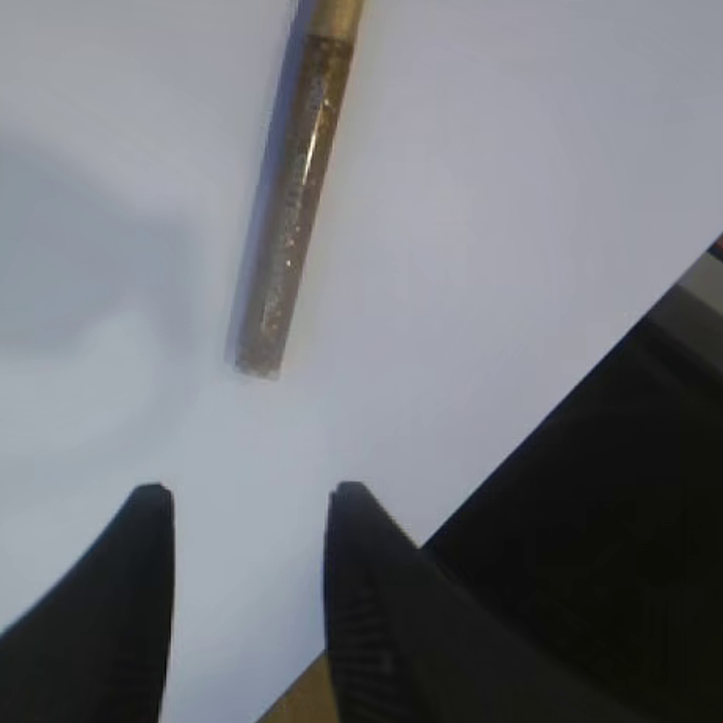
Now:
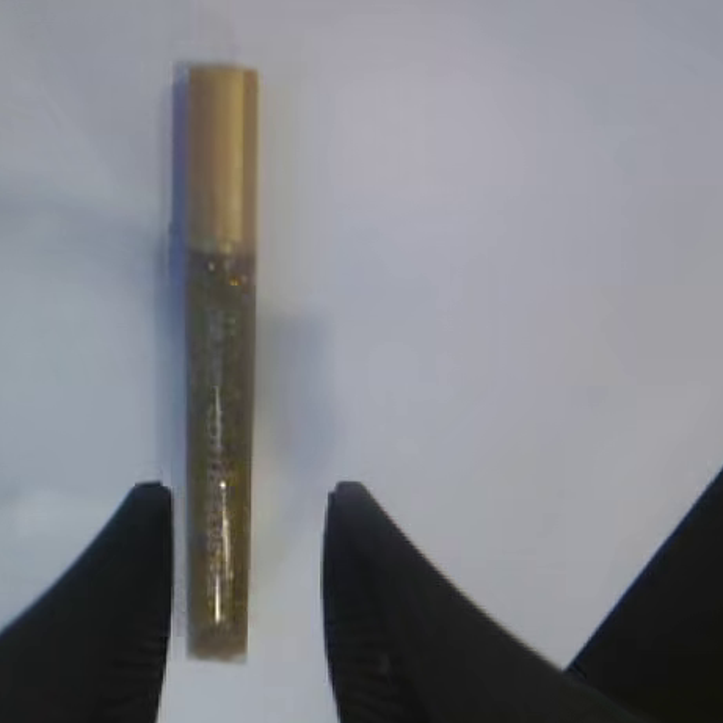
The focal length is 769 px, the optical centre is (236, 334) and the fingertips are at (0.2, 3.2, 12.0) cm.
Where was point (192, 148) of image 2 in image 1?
out of view
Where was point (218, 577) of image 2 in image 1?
[272, 301]
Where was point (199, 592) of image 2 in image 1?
[257, 309]
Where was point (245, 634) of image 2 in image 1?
[281, 357]
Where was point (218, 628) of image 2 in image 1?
[264, 338]
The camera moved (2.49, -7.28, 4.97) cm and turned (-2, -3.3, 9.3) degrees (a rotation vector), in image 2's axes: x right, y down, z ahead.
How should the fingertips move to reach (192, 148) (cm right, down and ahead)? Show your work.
In image 1: out of view, so can't triangulate
Estimated depth ≈ 13.9 cm
Right of the camera = (x - centre x) × depth / focal length = (192 - 236) × 13.9 / 769 = -0.8 cm
Down from the camera = (y - centre y) × depth / focal length = (148 - 334) × 13.9 / 769 = -3.4 cm
From the fingertips = (right, down, depth) - fingertips = (-0.8, -3.4, 13.9) - (0.2, 3.2, 12.0) = (-1.0, -6.6, 1.9) cm
Between the fingers? no
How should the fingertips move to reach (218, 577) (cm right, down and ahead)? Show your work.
In image 1: (272, 301)
Lens distortion: small
Corrected for the turn = (272, 301) rotated by (2, 3.3, -9.3) degrees = (308, 265)
Shift in y = 265 - 577 = -312 px
Pixels from centre = 265 - 334 = -69 px
Depth = (focal length × move down - pixels from centre × move ahead) / shift = (769 × (-7.28) - (-69) × 4.97) / (-312) = (-5598.32 - (-342.93)) / (-312) = -5255.39 / (-312) = 16.8 cm
Right of the camera = (x - centre x) × depth / focal length = (218 - 236) × 16.8 / 769 = -0.4 cm
Down from the camera = (y - centre y) × depth / focal length = (577 - 334) × 16.8 / 769 = 5.3 cm
From the fingertips = (right, down, depth) - fingertips = (-0.4, 5.3, 16.8) - (0.2, 3.2, 12.0) = (-0.6, 2.1, 4.8) cm
Between the fingers? no
